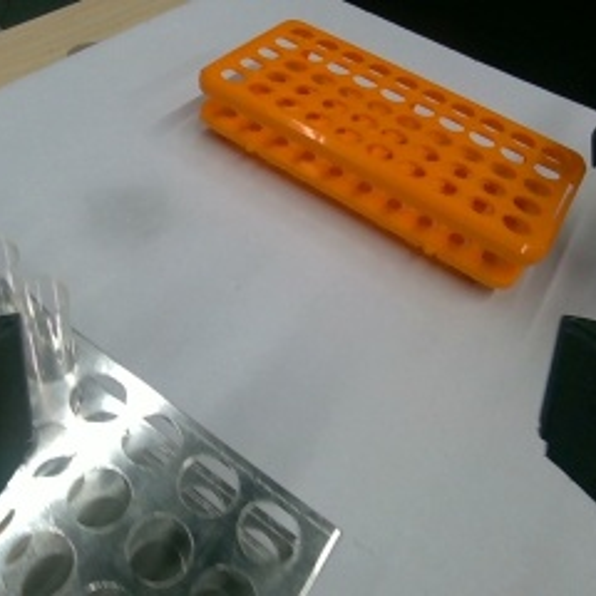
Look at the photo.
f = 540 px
- I'm curious how long the orange rack near [458, 180] is.
1) 49.4cm
2) 23.9cm
- 2)
- In this picture, how far from the camera is the orange rack near [458, 180]?
1) 32.2cm
2) 22.7cm
- 1)
